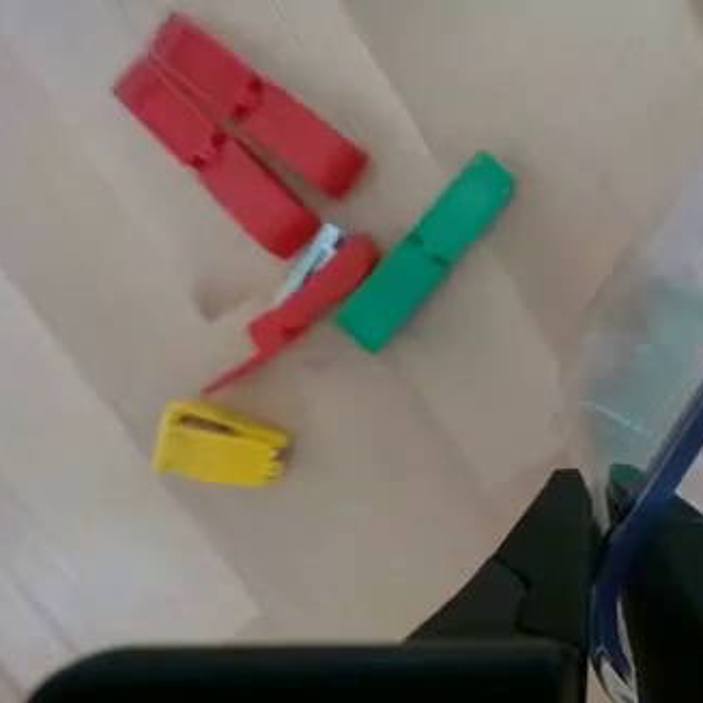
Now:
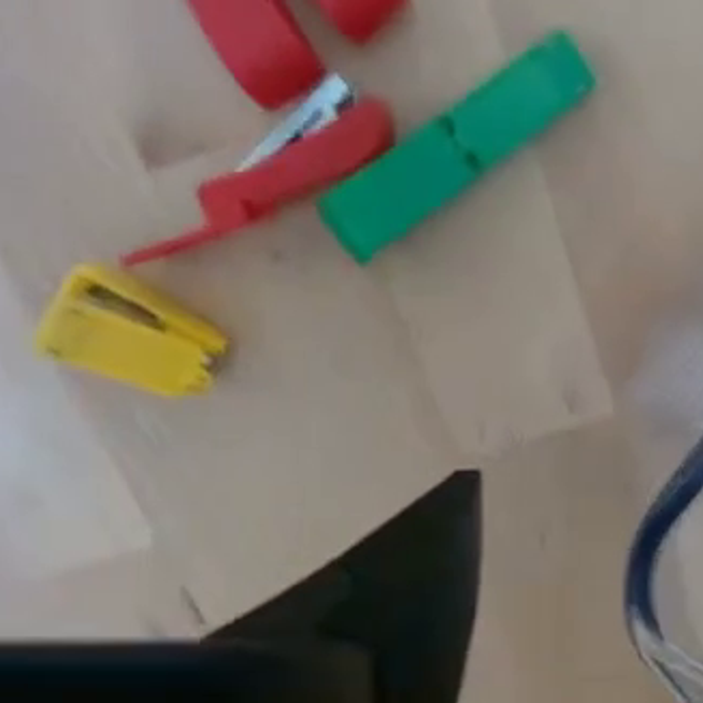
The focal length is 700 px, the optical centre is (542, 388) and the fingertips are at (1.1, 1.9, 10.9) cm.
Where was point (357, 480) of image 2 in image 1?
[410, 527]
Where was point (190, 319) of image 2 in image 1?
[258, 425]
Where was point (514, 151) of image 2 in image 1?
[469, 246]
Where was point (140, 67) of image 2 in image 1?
[190, 251]
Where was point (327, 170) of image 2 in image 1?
[337, 292]
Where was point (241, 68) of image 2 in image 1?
[260, 234]
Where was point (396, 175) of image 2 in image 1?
[387, 284]
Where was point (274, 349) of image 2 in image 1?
[326, 436]
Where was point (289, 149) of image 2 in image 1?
[306, 283]
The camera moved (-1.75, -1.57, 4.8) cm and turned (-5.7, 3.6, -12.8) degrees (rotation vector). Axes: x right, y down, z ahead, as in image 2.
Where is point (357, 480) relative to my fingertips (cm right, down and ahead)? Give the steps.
Match in image 1: (410, 527)
Lens distortion: small
Without the rotation = (410, 527) rotated by (5.7, -3.6, 12.8) degrees = (346, 420)
Disparity in y = 420 - 480 = -60 px
Pixels from centre = 420 - 388 = 32 px
Depth = (focal length * move down - pixels from centre * move ahead) / disparity = (700 * (-1.57) - 32 * 4.8) / (-60) = (-1099 - 153.6) / (-60) = -1252.6 / (-60) = 20.9 cm
Right of the camera = (x - centre x) * depth / focal length = (357 - 542) * 20.9 / 700 = -5.5 cm
Down from the camera = (y - centre y) * depth / focal length = (480 - 388) * 20.9 / 700 = 2.7 cm
Offset = (right, down, depth) - fingertips = (-5.5, 2.7, 20.9) - (1.1, 1.9, 10.9) = (-6.6, 0.8, 10.0) cm
If I closed now, would that point be between the fingertips? no
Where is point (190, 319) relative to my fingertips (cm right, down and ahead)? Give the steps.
Match in image 1: (258, 425)
Lens distortion: small
Without the rotation = (258, 425) rotated by (5.7, -3.6, 12.8) degrees = (211, 285)
Disparity in y = 285 - 319 = -34 px
Pixels from centre = 285 - 388 = -103 px
Depth = (focal length * move down - pixels from centre * move ahead) / disparity = (700 * (-1.57) - (-103) * 4.8) / (-34) = (-1099 - (-494.4)) / (-34) = -604.6 / (-34) = 17.8 cm
Right of the camera = (x - centre x) * depth / focal length = (190 - 542) * 17.8 / 700 = -9.0 cm
Down from the camera = (y - centre y) * depth / focal length = (319 - 388) * 17.8 / 700 = -1.8 cm
Offset = (right, down, depth) - fingertips = (-9.0, -1.8, 17.8) - (1.1, 1.9, 10.9) = (-10.1, -3.7, 6.9) cm
If I closed now, would that point be between the fingertips? no
